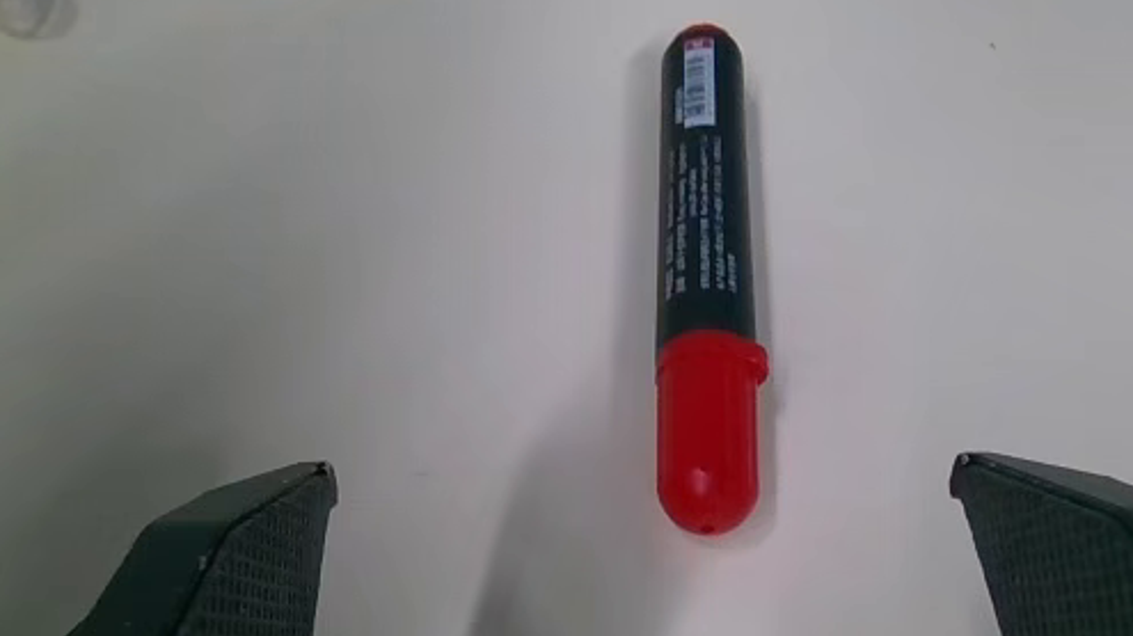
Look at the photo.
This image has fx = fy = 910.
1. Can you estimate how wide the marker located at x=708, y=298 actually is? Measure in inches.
0.6
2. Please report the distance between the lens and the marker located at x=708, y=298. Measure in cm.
14.7
